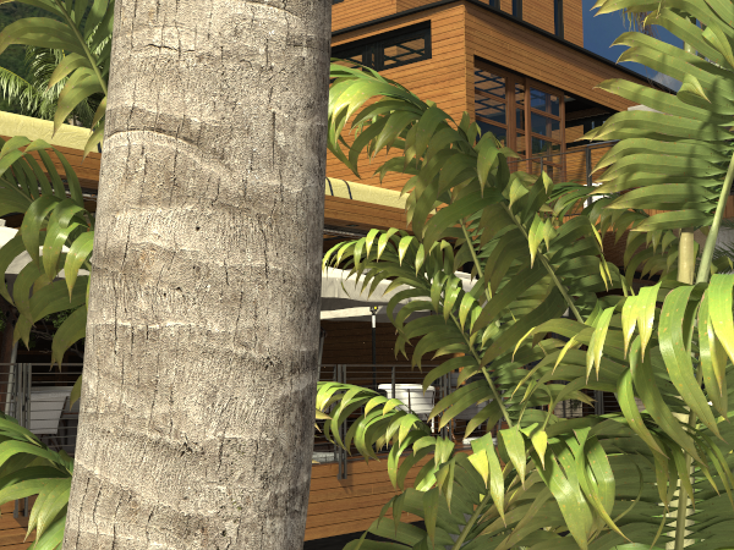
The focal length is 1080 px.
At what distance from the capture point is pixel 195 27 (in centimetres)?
183

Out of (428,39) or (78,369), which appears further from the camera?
(78,369)

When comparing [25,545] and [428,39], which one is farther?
[428,39]

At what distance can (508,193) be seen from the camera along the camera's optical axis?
213 inches

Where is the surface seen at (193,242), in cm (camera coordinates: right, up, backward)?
(-28, 5, -178)

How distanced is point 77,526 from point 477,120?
54.5 ft

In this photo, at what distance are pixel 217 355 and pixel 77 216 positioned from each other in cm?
150

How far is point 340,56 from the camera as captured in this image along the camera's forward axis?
19.7m

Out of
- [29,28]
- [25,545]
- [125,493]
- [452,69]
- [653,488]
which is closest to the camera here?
[125,493]

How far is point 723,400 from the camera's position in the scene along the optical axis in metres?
2.01

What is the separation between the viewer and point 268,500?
180cm

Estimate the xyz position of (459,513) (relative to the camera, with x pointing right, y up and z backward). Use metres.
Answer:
(0.25, -0.65, -2.95)

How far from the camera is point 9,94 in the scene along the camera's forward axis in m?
39.6

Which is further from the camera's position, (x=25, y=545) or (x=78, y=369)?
(x=78, y=369)

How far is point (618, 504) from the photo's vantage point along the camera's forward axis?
2.87 meters

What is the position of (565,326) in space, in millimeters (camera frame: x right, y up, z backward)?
(457, -120, -2465)

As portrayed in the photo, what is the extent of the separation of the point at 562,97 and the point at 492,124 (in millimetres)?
2386

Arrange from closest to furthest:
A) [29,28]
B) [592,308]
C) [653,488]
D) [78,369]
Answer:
[653,488] < [592,308] < [29,28] < [78,369]

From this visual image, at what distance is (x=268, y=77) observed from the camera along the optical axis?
185 cm

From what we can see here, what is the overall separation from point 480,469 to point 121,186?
1118mm

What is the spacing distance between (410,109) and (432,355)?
47.8 ft

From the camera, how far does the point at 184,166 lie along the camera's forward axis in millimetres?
1794

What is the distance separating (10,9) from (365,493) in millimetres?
33450
